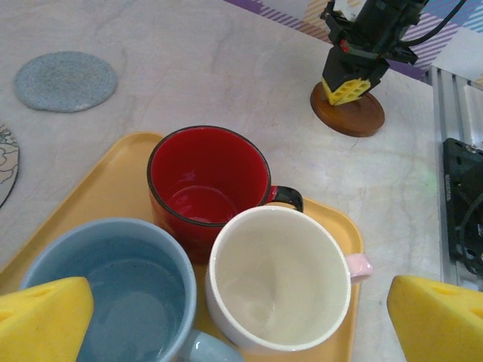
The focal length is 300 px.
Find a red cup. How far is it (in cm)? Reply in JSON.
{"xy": [208, 173], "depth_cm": 27.6}
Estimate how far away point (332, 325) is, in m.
0.152
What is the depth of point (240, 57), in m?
0.452
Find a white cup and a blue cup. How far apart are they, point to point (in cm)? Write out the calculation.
White cup: at (279, 271), depth ≈ 23.3 cm
Blue cup: at (138, 271), depth ≈ 23.7 cm
Difference across the image ≈ 11.3 cm
Depth difference = 23.7 - 23.3 = 0.4 cm
Total distance = √(difference across the image² + depth difference²) = √(11.3² + 0.4²) = 11.3 cm
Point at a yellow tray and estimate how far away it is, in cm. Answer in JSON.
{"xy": [113, 190], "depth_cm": 28.1}
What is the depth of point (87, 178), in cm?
27.4
